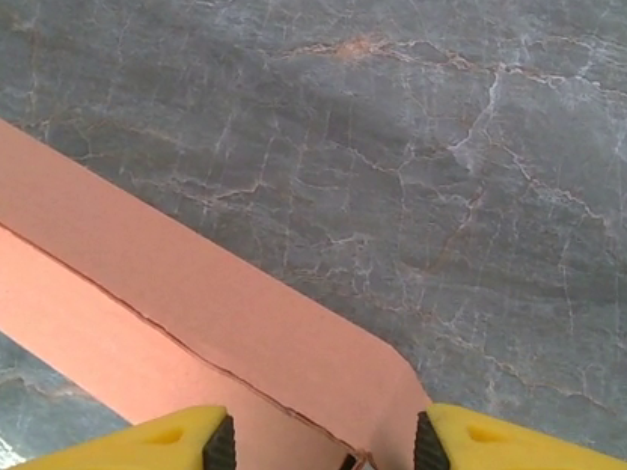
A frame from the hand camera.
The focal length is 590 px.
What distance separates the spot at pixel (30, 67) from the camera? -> 27.1 centimetres
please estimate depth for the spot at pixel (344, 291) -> 23.1 centimetres
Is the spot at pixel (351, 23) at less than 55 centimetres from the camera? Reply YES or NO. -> YES
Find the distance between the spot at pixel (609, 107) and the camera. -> 23.4 centimetres
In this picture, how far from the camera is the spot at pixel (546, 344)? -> 21.8 centimetres
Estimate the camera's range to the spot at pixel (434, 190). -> 23.5 centimetres
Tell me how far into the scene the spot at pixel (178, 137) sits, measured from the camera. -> 25.4 centimetres
